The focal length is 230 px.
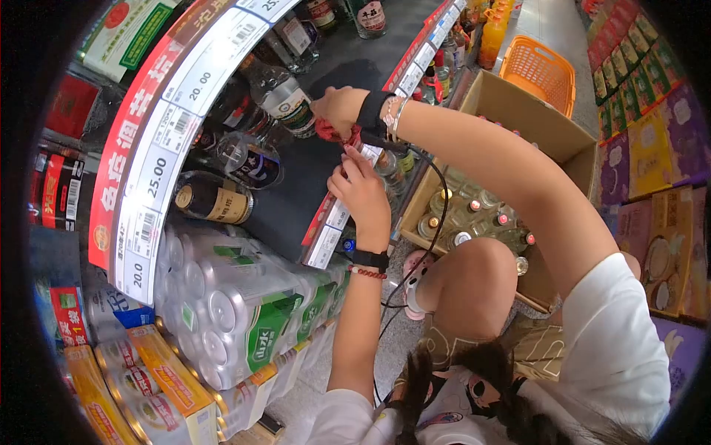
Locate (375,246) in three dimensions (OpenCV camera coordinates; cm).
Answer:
(-0.1, 2.6, 35.4)

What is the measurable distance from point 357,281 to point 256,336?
176mm

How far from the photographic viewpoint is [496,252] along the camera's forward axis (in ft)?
1.024

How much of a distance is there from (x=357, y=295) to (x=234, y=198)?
28.5cm

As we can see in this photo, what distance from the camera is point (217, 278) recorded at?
0.231 meters

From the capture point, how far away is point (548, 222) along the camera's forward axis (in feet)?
0.502

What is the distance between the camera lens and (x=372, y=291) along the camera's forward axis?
0.347m

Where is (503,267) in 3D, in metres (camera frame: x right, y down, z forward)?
(0.193, 0.058, 0.303)

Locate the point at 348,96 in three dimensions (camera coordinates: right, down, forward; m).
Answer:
(-0.035, -0.165, 0.248)

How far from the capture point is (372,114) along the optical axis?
0.749 feet

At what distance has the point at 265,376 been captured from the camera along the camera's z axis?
0.330 meters

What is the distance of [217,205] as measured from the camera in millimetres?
327

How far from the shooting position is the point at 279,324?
0.312 m

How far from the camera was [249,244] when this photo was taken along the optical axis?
14.98 inches
